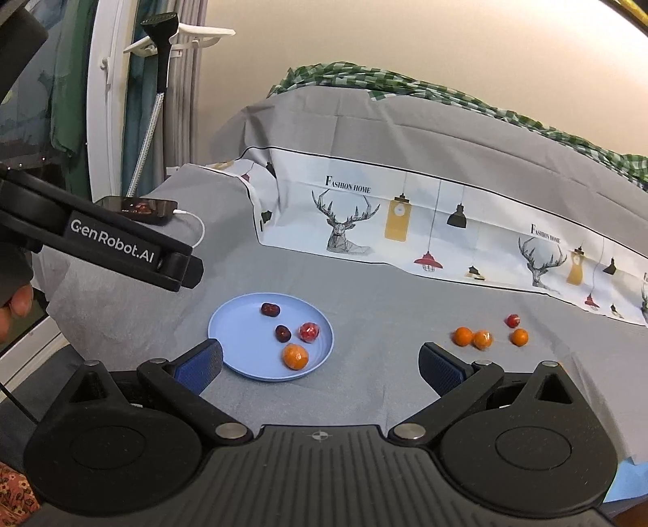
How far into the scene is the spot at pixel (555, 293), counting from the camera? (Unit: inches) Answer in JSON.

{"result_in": 27.1}

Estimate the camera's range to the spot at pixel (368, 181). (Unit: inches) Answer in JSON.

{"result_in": 31.2}

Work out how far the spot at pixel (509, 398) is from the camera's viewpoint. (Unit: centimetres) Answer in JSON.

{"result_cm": 7.5}

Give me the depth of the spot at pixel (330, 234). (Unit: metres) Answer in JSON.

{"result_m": 0.801}

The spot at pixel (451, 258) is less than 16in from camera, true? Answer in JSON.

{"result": false}

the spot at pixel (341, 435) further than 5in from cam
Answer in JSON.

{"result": false}

